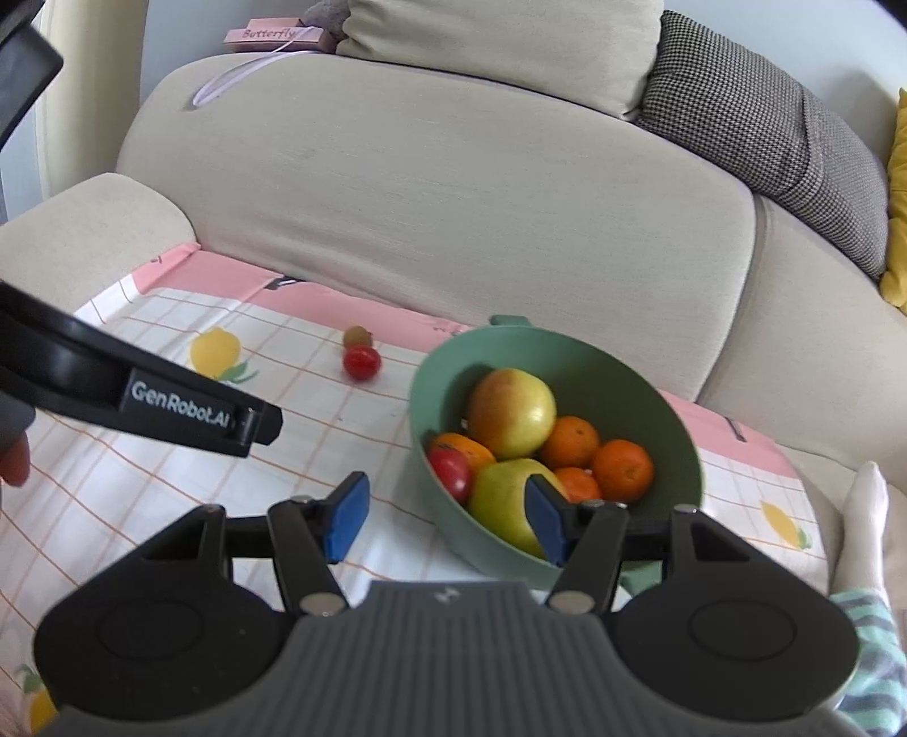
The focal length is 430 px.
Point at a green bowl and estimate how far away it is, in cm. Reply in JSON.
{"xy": [593, 387], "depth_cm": 31.9}
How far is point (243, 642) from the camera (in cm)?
4.5
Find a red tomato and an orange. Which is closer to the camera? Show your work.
Red tomato: pixel (448, 464), depth ≈ 23.6 cm
Orange: pixel (622, 464), depth ≈ 27.0 cm
Comparison: 23.6 < 27.0
Closer to the camera: red tomato
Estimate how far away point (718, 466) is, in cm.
36.9
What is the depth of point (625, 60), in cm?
38.9
